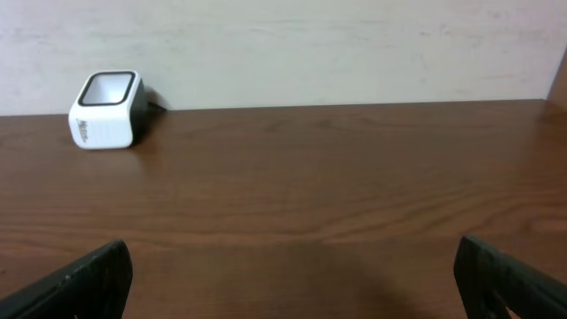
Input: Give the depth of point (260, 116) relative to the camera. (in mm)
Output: 576
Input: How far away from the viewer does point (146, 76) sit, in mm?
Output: 577
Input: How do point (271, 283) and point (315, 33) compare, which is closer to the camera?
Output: point (271, 283)
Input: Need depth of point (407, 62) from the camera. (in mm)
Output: 587
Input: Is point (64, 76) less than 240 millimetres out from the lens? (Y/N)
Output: N
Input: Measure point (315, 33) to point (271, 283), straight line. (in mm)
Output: 430
